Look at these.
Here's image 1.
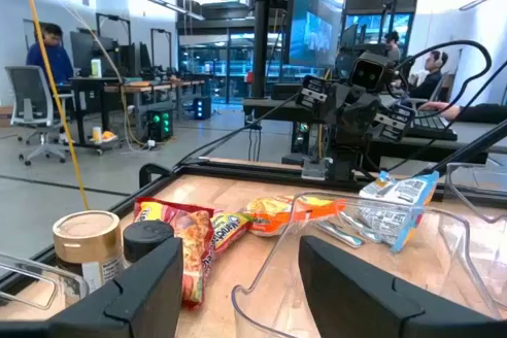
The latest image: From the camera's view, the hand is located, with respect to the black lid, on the right.
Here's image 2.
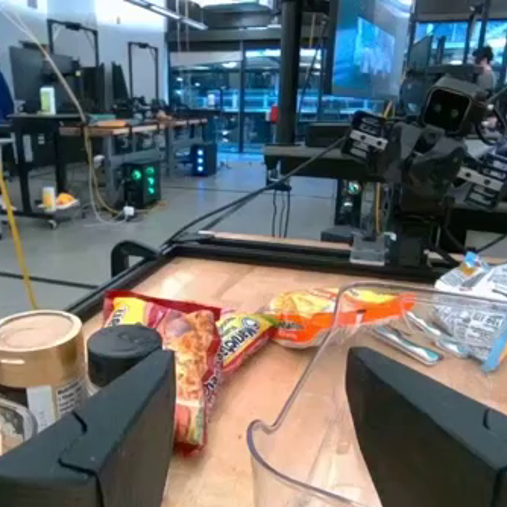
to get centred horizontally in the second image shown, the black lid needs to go right.
